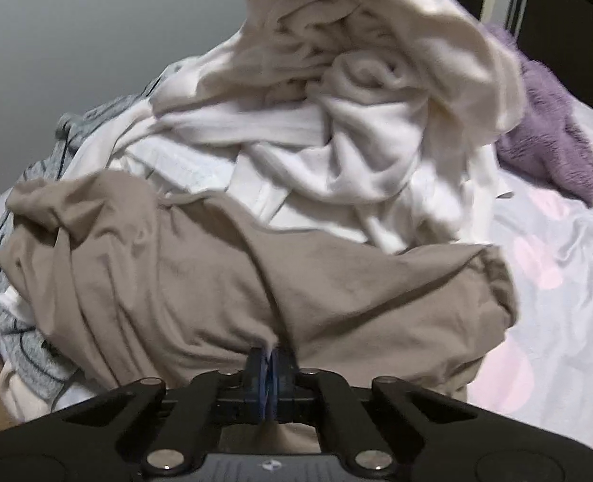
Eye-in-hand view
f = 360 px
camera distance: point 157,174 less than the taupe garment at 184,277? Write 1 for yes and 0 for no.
0
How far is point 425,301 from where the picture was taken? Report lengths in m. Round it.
About 0.19m.
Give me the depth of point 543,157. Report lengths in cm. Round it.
About 38cm.
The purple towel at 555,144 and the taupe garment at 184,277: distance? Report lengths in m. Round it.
About 0.47m.
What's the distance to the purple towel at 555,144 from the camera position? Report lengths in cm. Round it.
About 37cm.
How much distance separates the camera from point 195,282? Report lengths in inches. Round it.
About 7in.
